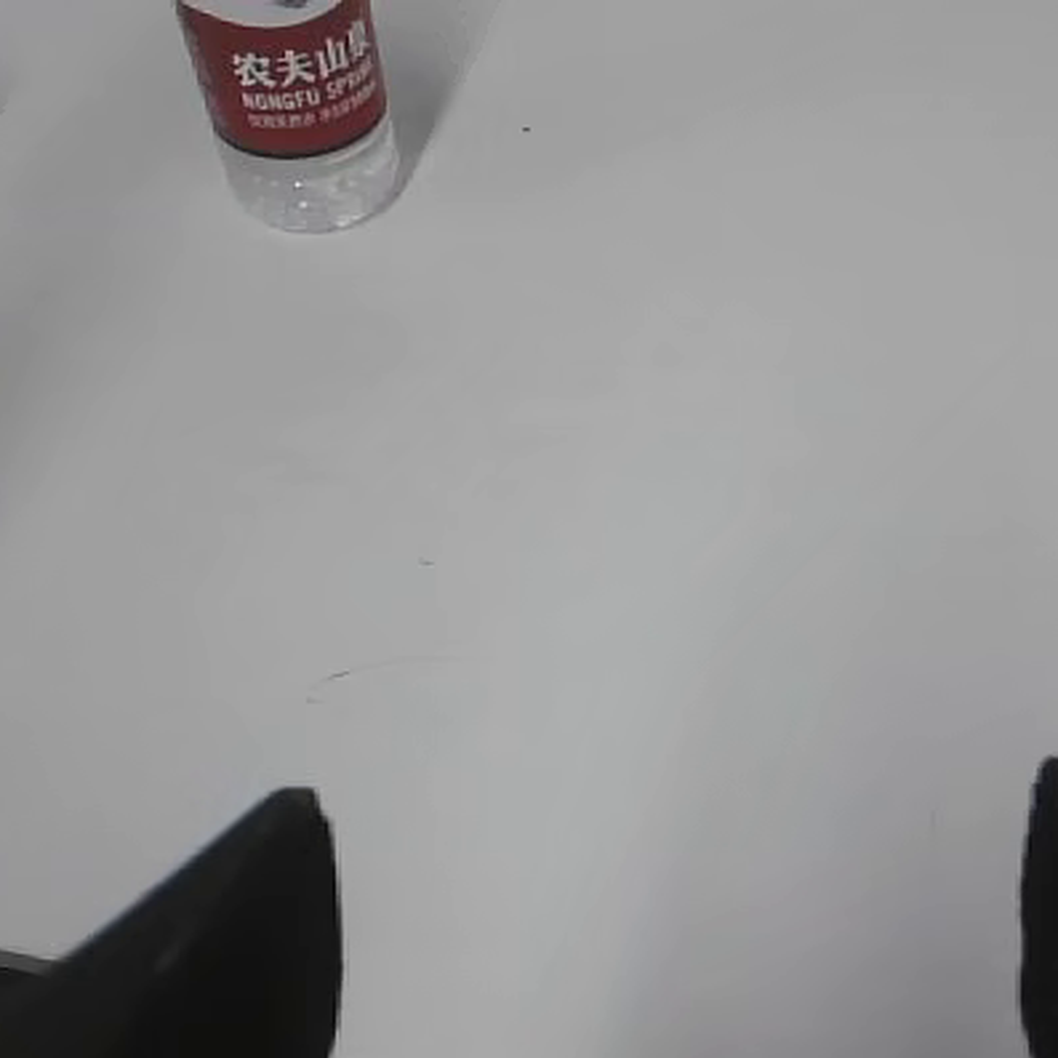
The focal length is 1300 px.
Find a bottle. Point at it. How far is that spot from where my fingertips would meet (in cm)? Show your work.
Where the fingertips would meet: pixel (684, 866), depth ~ 12.1 cm
Bottle: pixel (291, 67), depth ~ 42.7 cm
Ahead = object depth - fingertip depth = 42.7 - 12.1 = 30.6 cm
Right of the fingertips ~ -13.0 cm
Down from the fingertips ~ -19.5 cm
Distance = sqrt(ahead**2 + right**2 + down**2) = sqrt(30.6**2 + (-13.0)**2 + (-19.5)**2) = 38.5 cm
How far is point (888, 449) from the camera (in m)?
0.425
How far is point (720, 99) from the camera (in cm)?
53.2
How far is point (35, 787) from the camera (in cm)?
35.2
